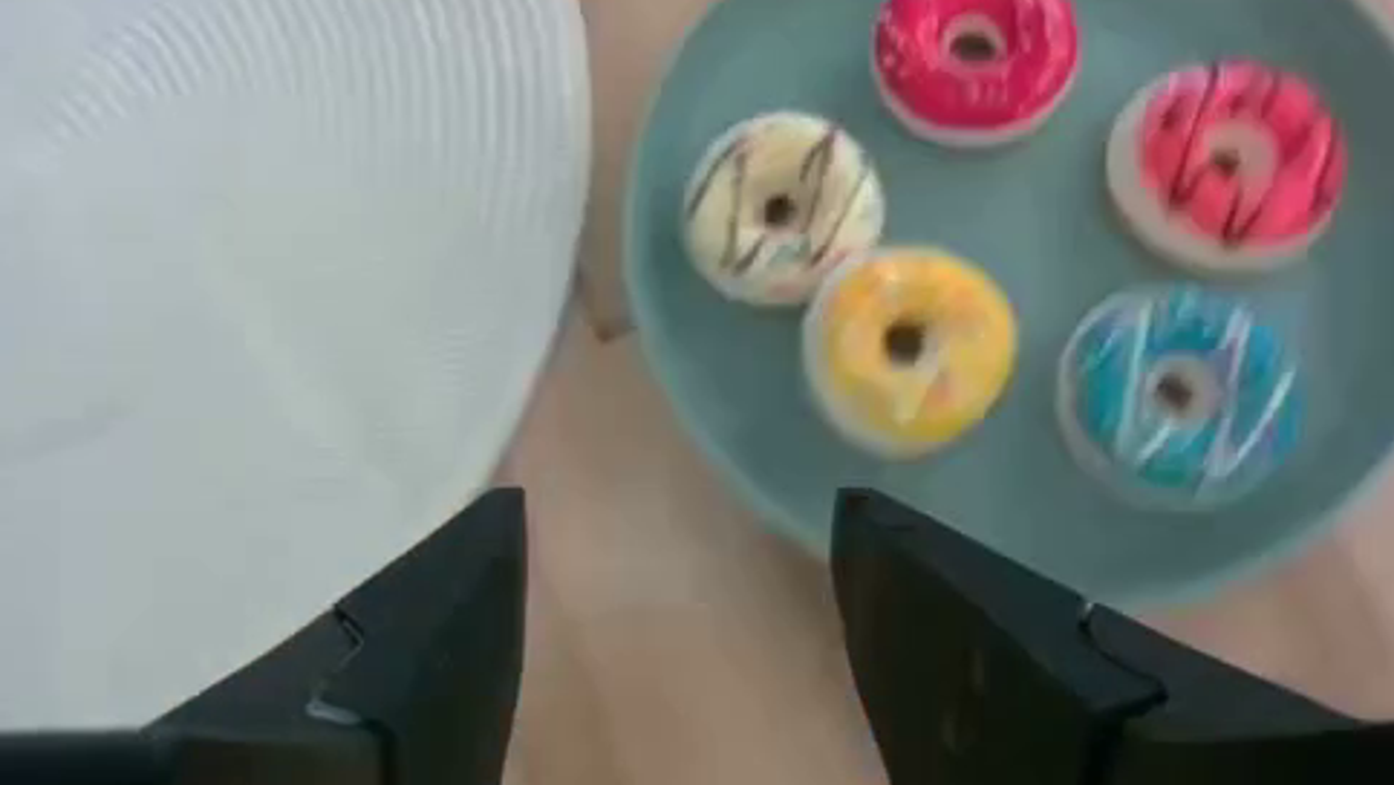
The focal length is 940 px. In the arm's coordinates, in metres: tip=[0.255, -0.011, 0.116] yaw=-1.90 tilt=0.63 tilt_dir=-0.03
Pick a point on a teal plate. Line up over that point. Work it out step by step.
Teal plate: at (1337, 414)
Spot straight below the gripper: (759, 580)
Gap right in the image: about 0.127 m
Gap up in the image: about 0.034 m
Image right, in the arm's axes = (cos(yaw), sin(yaw)) = (cos(-1.90), sin(-1.90)) = (-0.323, -0.946)
Image up, in the arm's axes = (-sin(yaw), cos(yaw)) = (0.946, -0.323)
Move = gap right * image right + gap up * image up = 0.127 * (-0.323, -0.946) + 0.034 * (0.946, -0.323) = (-0.009, -0.131) m
Target = tip + move = (0.255, -0.011) + (-0.009, -0.131) = (0.246, -0.142) m
Distance to move = sqrt((-0.009)^2 + (-0.131)^2) = 0.131 m
Lined up before moving (within 0.02 m)? 0.131 >= 0.02, so no
